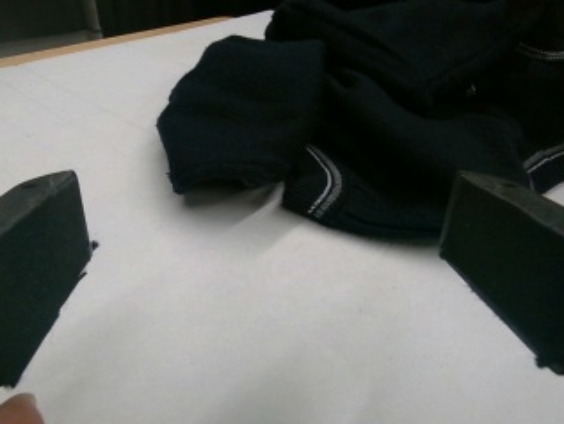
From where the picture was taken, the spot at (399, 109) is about 23 cm away.
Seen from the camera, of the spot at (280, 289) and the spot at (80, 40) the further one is the spot at (80, 40).
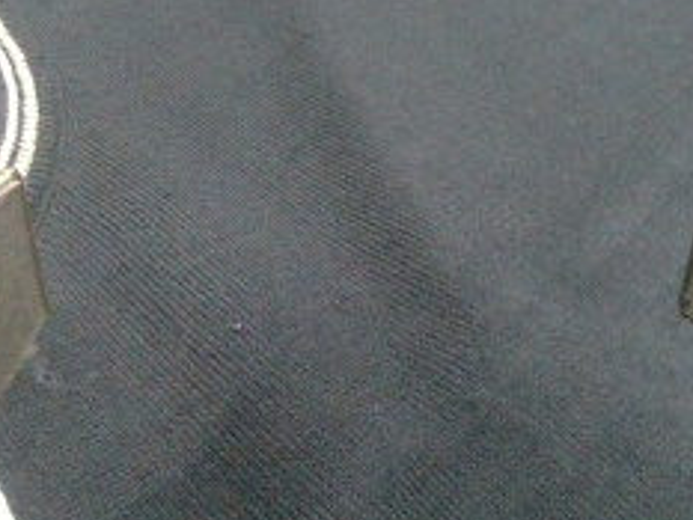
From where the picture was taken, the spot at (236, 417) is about 13 cm away.
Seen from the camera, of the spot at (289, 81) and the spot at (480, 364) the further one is the spot at (289, 81).
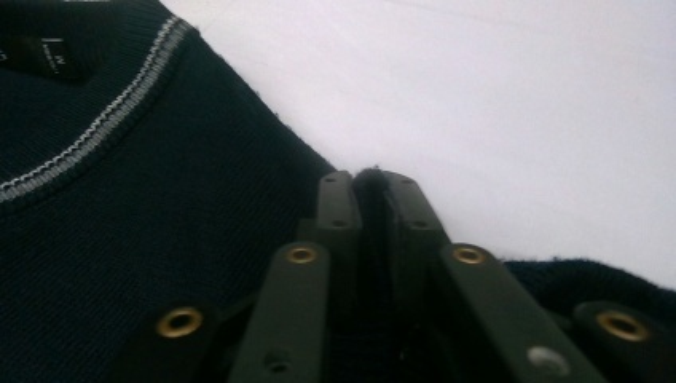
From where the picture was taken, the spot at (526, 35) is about 18 cm away.
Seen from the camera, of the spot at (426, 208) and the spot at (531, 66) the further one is the spot at (531, 66).
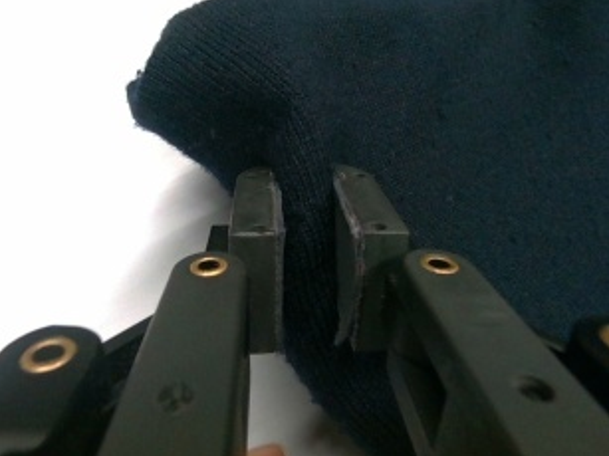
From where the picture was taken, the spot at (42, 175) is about 14 cm away.
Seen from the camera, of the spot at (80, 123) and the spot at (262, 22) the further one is the spot at (80, 123).
